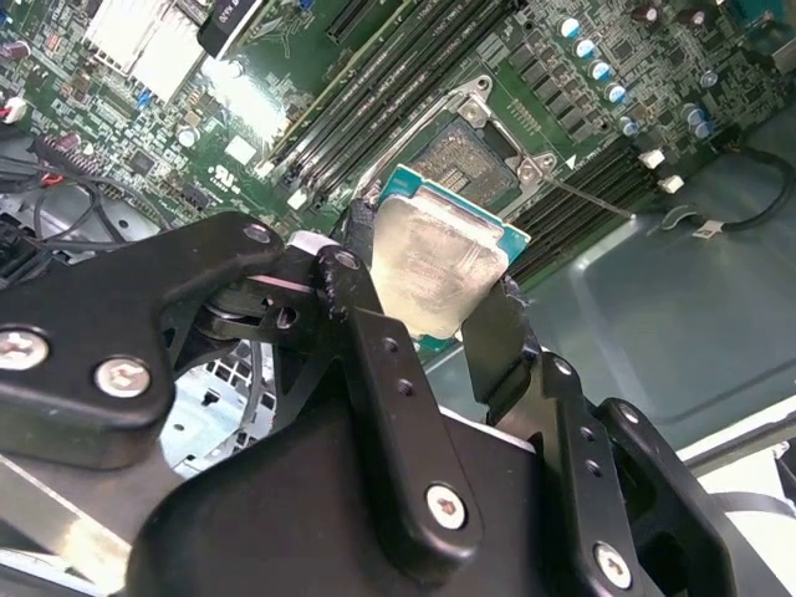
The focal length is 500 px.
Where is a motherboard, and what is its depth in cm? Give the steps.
Pixel: (275, 111)
Edge pixels: (49, 142), (710, 142)
Size in pixels = 710 - 49 = 661 px
Physical size ~ 35.7 cm
Distance = focal length * physical size / size in pixels = 500 * 35.7 / 661 = 27.0 cm
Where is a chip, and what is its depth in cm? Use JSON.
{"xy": [142, 164], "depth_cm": 27.4}
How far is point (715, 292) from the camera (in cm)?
22.3
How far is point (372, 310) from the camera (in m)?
0.100
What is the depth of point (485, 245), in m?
0.143
